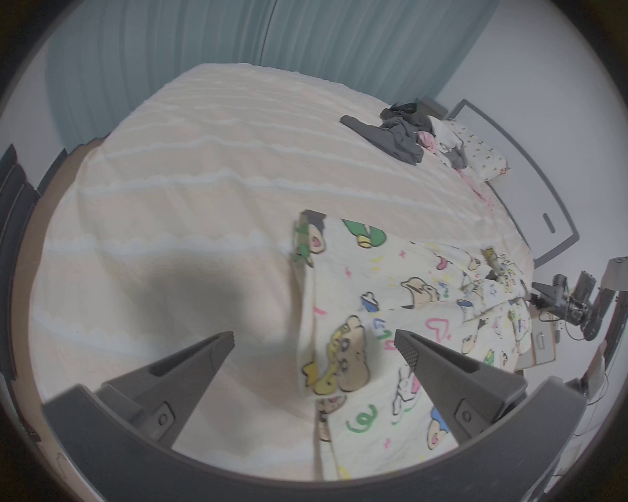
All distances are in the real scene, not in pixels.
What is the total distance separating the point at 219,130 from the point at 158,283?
0.738 feet

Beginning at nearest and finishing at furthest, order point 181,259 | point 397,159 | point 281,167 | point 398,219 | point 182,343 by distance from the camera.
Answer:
point 182,343 < point 181,259 < point 281,167 < point 398,219 < point 397,159

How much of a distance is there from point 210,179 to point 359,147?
27.1 cm

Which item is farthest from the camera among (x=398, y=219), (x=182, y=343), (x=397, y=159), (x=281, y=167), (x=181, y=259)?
(x=397, y=159)

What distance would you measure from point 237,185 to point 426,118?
0.765 metres

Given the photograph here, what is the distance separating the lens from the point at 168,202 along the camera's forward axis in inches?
4.87

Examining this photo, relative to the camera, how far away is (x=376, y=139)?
0.316m

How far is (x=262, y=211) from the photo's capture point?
14.9 centimetres

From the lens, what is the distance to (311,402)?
8.8 centimetres

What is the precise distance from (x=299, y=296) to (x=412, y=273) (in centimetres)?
10.7

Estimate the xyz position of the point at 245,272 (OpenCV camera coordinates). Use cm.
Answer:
(-5.0, 1.5, 11.9)

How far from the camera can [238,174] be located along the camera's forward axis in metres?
0.163

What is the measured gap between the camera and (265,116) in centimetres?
25.0

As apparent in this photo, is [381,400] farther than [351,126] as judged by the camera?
No

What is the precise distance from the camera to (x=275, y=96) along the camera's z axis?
1.061 ft

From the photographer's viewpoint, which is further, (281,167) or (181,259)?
(281,167)

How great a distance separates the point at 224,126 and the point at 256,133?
0.054 meters

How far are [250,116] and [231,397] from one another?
14.60 inches

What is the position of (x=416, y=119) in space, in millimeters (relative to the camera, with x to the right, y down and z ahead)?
(364, -463, 443)

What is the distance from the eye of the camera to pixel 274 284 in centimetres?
12.2

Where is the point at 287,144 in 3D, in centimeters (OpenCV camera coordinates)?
(-3.7, -15.4, 21.9)

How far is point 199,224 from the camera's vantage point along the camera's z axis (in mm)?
124

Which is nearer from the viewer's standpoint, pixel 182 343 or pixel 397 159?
pixel 182 343
